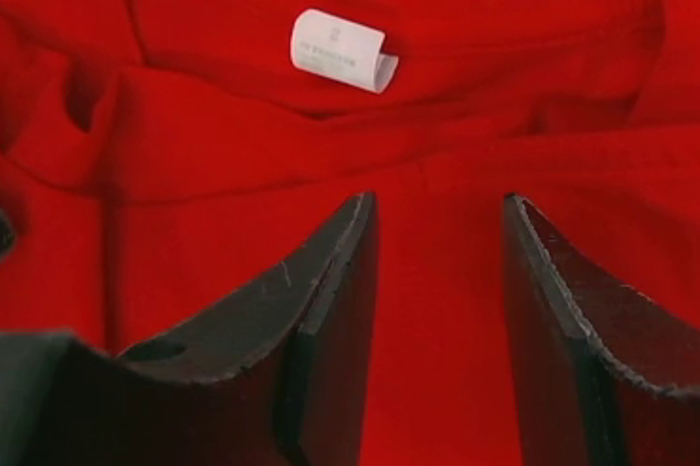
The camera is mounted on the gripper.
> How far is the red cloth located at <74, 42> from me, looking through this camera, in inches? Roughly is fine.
It's roughly 8 in from the lens.
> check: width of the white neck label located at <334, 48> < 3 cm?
Yep
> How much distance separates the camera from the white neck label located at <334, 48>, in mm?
Around 182 mm.
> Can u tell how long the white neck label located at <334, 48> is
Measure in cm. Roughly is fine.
3 cm, roughly.
